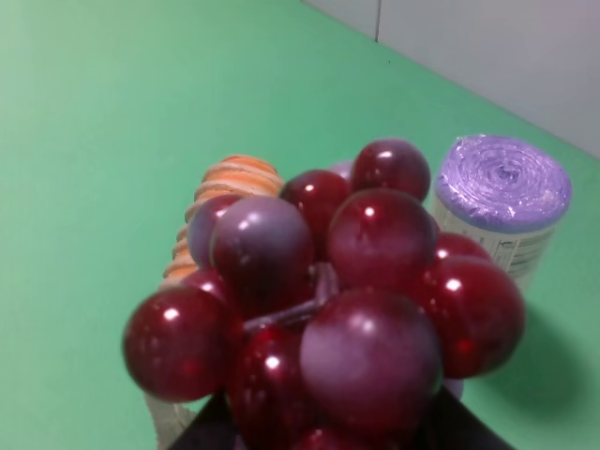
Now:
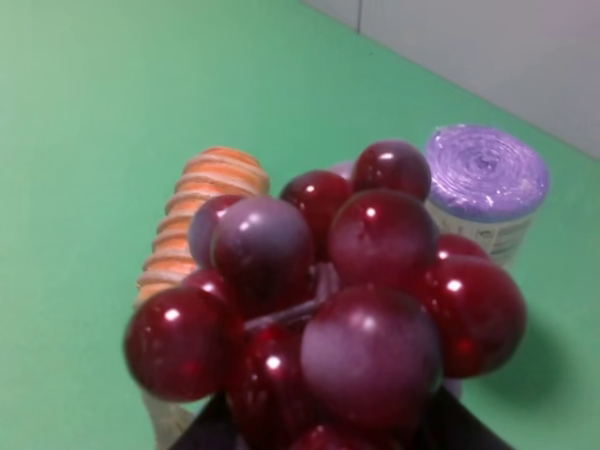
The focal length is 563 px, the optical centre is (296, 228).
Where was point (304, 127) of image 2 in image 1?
[322, 135]
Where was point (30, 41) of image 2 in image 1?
[53, 50]
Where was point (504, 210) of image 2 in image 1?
[526, 221]
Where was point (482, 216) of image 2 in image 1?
[504, 226]
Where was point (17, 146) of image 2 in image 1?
[40, 153]
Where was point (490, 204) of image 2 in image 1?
[512, 215]
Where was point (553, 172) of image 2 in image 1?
[574, 182]
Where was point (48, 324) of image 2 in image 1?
[69, 329]
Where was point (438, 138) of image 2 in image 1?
[458, 148]
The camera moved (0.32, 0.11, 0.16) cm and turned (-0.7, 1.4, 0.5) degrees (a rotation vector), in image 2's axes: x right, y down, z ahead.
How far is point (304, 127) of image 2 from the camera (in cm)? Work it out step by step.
Same point in image 1: (322, 135)
Lens distortion: small
Corrected for the turn = (322, 135) rotated by (0.7, -1.4, -0.5) degrees = (307, 128)
Shift in x = 307 - 304 = 3 px, too small to triangulate
Depth ~ 47.4 cm
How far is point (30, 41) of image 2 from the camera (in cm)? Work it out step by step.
Same point in image 1: (53, 50)
Lens distortion: small
Corrected for the turn = (53, 50) rotated by (0.7, -1.4, -0.5) degrees = (34, 43)
Shift in x = 34 - 30 = 4 px, too small to triangulate
Depth ~ 55.4 cm
